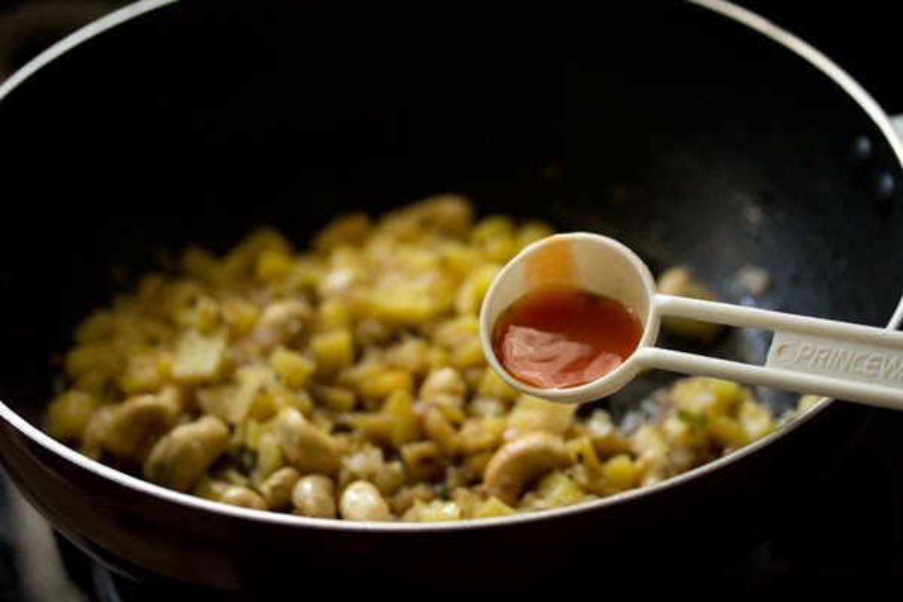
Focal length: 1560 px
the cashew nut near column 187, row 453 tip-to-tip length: 22 mm
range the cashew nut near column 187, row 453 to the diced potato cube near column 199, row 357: 42 mm
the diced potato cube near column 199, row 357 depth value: 403 mm
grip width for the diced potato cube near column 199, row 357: 14 mm
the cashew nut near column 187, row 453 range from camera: 366 mm
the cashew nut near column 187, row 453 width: 13 mm
